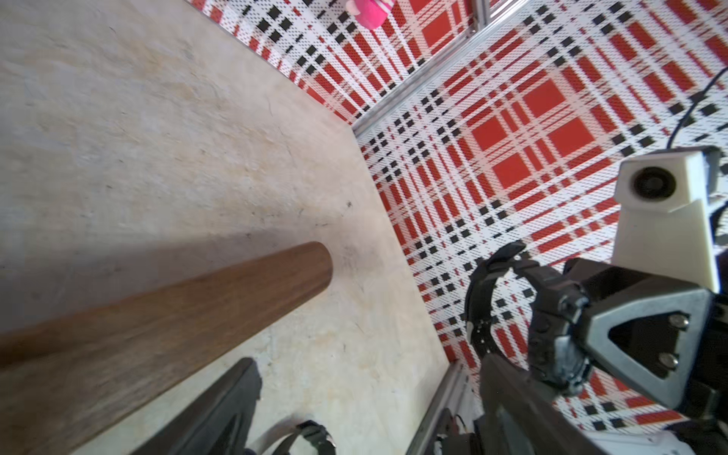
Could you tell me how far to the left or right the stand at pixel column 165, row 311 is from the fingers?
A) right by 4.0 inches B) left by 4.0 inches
B) left by 4.0 inches
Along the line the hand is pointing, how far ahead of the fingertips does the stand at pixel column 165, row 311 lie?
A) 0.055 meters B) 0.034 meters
B) 0.034 meters
